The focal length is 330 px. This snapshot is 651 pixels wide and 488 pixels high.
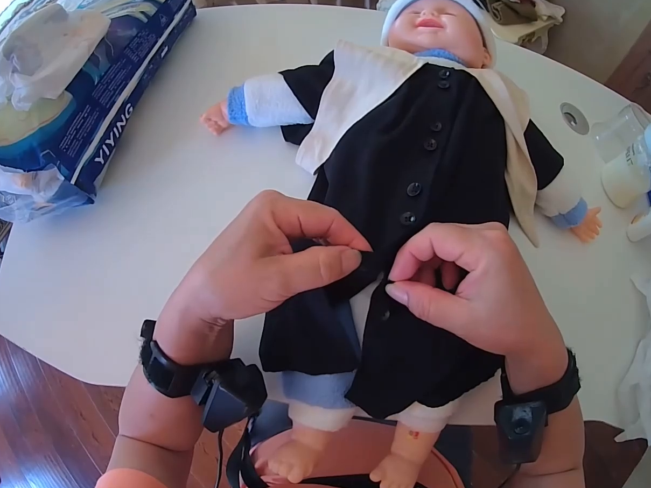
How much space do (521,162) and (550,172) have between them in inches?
1.69

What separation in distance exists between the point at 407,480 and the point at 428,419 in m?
0.06

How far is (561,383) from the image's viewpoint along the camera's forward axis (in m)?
0.17

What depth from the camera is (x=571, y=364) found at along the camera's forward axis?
0.566 ft

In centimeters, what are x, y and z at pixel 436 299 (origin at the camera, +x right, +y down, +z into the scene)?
(6.3, 3.1, 17.8)

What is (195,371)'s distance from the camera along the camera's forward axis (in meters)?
0.20

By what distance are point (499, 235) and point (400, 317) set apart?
0.08m

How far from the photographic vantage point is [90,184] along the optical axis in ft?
0.97

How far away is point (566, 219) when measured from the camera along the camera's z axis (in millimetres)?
285

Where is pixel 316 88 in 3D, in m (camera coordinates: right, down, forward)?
(-0.007, -0.150, 0.294)

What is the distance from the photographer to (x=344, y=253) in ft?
0.59

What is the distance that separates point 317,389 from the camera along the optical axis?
21.8cm

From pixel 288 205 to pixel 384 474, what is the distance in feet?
0.71

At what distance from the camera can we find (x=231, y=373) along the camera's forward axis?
19.4 centimetres

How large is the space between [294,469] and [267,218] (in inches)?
6.91

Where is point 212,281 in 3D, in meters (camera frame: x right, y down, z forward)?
(-0.060, 0.020, 0.167)

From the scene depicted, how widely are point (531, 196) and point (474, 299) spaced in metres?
0.19

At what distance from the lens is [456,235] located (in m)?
0.17
